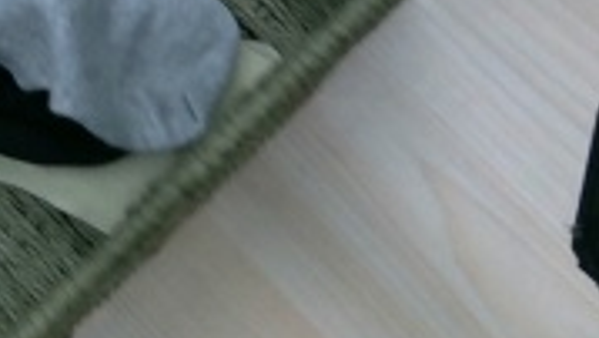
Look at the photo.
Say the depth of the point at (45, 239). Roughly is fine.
25 centimeters.
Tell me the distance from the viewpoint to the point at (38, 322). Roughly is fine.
14 centimeters.
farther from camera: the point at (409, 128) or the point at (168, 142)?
The point at (409, 128).
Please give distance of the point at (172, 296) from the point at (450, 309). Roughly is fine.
10 centimeters.
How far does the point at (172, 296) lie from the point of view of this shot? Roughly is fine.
26 centimeters.
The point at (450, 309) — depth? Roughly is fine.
28 centimeters.
